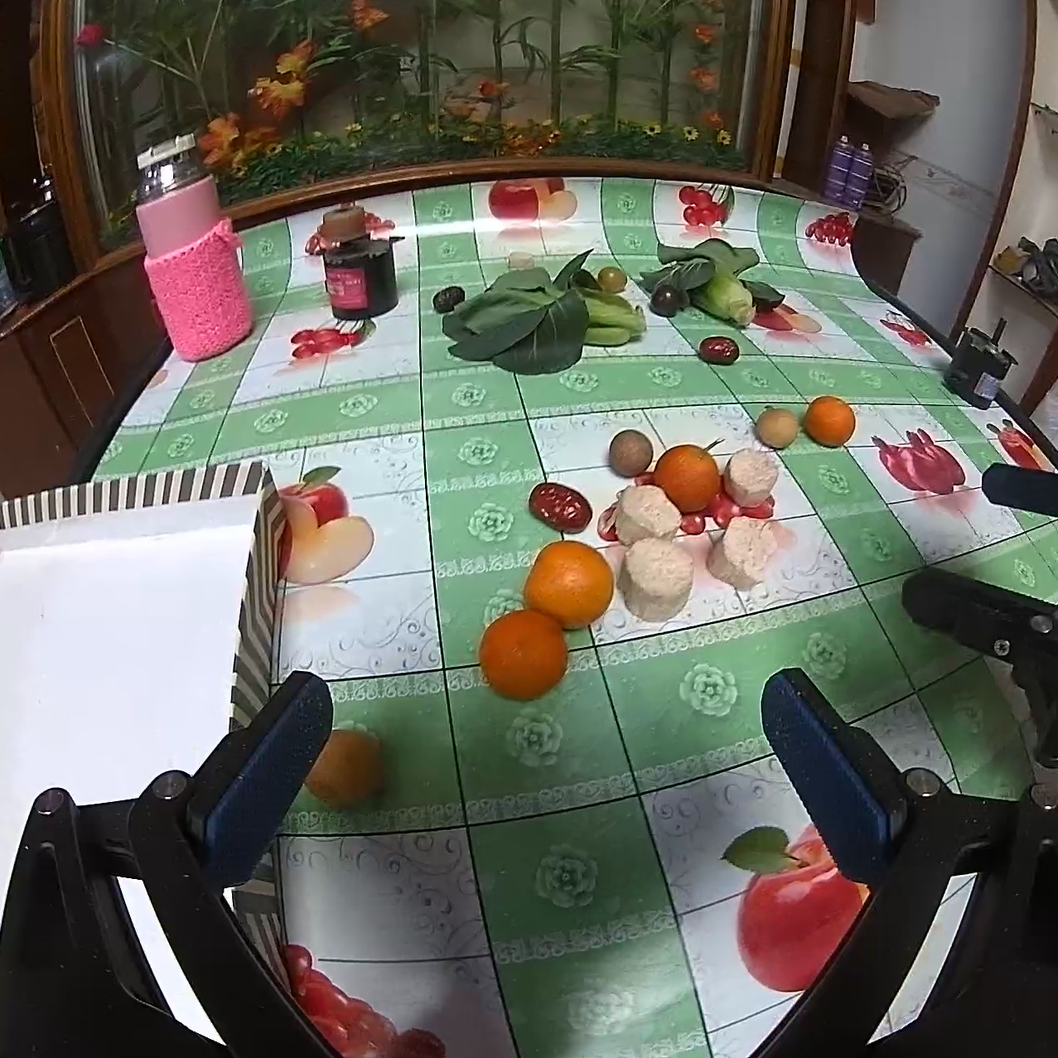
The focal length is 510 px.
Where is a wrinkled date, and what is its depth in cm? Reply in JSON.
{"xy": [554, 503], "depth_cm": 22.3}
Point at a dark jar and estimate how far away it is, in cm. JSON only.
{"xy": [361, 263], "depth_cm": 33.3}
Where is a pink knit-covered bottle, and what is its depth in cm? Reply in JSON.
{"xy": [190, 245], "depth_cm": 26.5}
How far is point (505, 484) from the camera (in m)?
0.247
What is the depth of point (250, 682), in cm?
14.7
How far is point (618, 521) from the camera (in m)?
0.220
